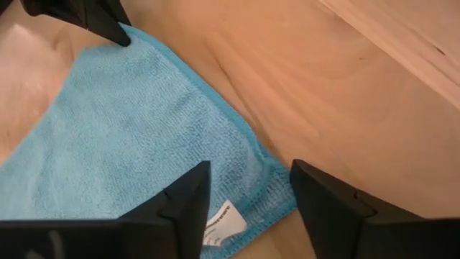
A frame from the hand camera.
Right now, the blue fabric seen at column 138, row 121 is 0.095 metres from the gripper tips.
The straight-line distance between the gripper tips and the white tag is 0.030 metres.
